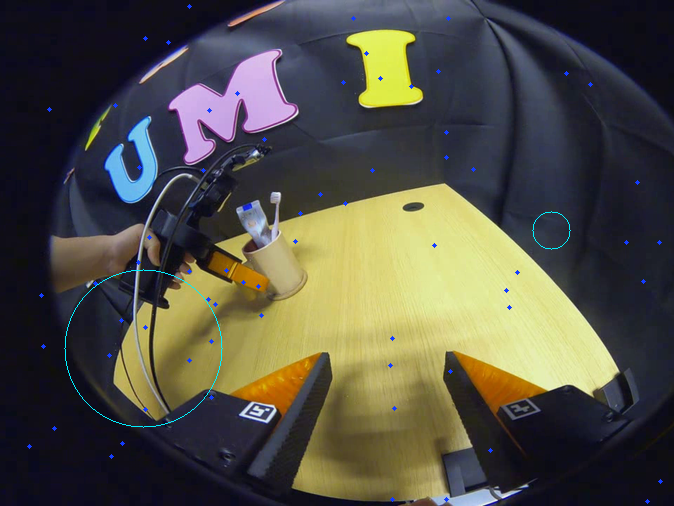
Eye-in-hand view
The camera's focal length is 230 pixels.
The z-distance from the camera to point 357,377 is 22.0 cm.
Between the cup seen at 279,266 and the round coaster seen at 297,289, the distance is 5.8 cm.
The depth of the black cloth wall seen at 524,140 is 38.5 cm.
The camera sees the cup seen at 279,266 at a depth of 37.6 cm.
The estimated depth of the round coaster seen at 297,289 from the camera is 39.6 cm.
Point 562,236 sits 39.4 cm from the camera.
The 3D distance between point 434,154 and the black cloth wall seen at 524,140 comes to 28.3 cm.
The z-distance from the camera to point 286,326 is 33.1 cm.
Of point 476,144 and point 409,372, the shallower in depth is point 409,372.
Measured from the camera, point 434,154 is 53.1 cm away.
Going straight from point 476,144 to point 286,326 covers 68.4 cm.
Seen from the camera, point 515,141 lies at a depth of 41.3 cm.
